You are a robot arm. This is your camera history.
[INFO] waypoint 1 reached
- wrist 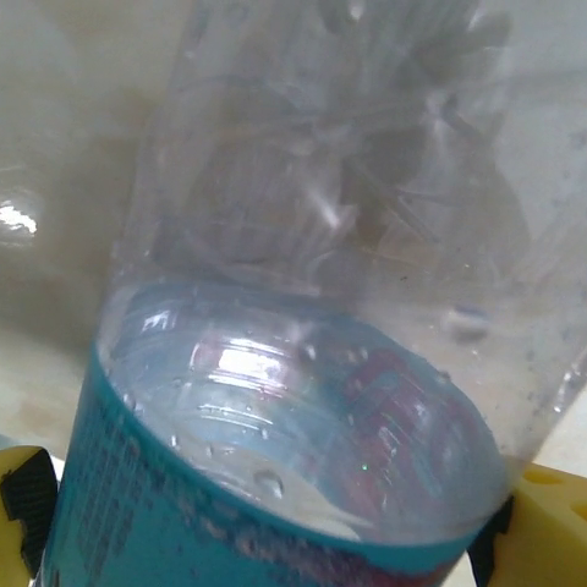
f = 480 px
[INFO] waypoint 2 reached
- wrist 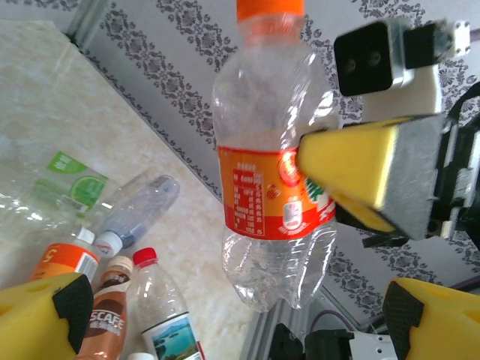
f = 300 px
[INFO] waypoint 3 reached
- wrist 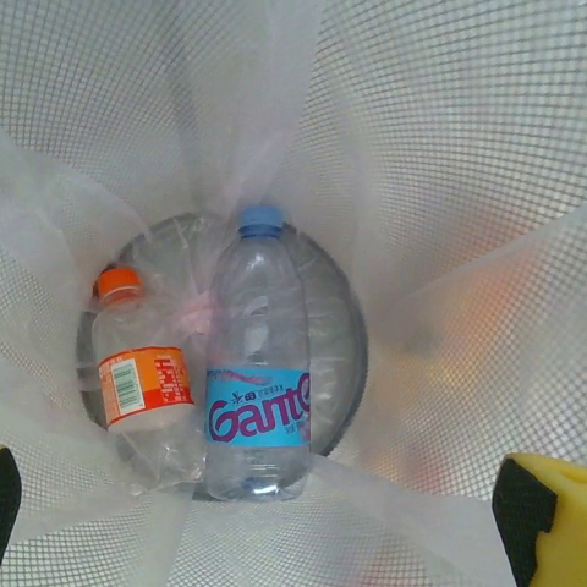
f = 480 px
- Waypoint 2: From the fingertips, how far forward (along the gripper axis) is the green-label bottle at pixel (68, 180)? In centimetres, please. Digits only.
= 26.6
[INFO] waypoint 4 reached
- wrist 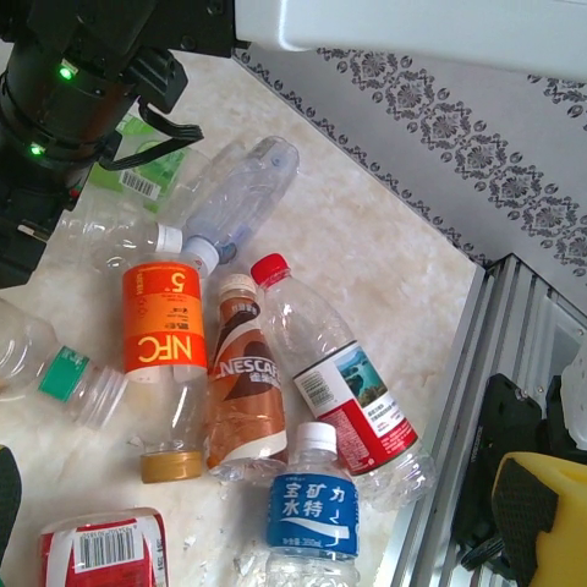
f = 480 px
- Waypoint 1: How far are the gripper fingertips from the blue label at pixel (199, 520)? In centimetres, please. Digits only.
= 3.7
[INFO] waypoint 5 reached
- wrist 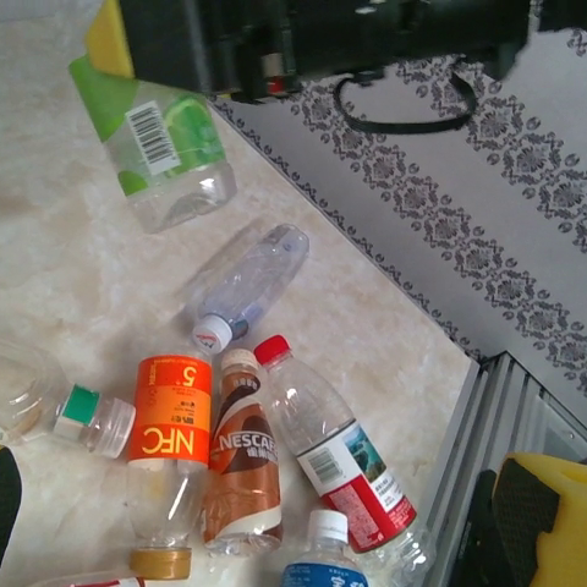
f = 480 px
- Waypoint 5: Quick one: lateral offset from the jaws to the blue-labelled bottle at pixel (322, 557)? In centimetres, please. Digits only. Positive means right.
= +4.9
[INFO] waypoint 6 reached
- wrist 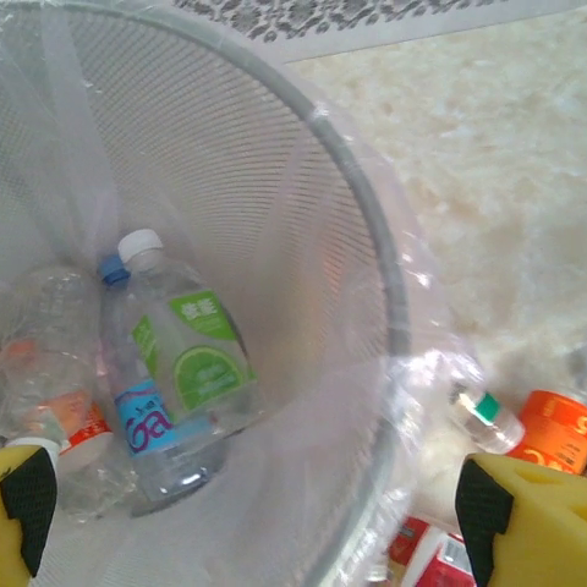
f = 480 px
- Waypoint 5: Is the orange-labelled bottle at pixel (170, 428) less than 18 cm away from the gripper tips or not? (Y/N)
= N
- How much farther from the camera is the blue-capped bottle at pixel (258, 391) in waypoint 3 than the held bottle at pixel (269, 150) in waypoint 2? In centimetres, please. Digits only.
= 17.9
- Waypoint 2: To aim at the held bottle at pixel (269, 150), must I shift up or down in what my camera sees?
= up
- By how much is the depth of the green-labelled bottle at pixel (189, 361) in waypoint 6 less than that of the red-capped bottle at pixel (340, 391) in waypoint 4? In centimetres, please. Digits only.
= 6.0
